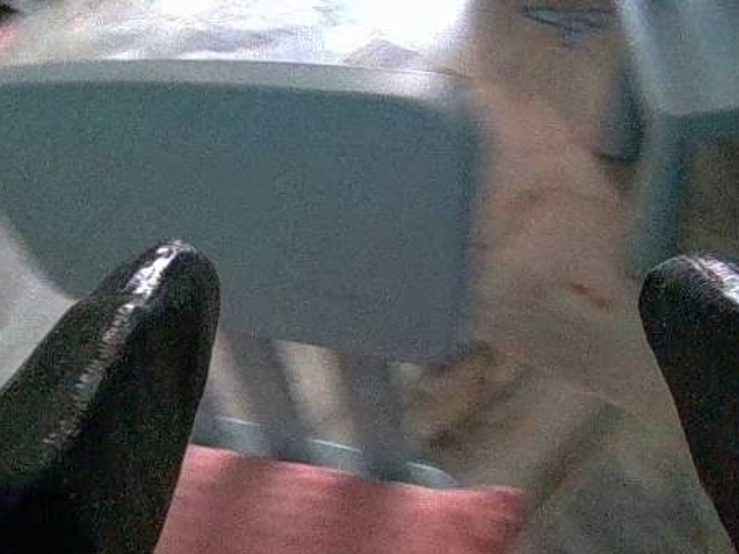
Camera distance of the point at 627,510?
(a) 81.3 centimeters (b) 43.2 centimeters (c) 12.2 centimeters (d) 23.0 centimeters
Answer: (a)
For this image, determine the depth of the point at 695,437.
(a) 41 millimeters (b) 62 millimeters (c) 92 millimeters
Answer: (c)
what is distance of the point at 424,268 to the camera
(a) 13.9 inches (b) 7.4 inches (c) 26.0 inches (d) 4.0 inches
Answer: (a)
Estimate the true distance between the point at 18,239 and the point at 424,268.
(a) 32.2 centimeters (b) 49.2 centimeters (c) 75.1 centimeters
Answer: (a)
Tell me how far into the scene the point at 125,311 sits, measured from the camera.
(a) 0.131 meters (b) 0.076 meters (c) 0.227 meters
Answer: (b)
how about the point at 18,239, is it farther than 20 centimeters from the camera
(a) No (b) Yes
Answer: (b)
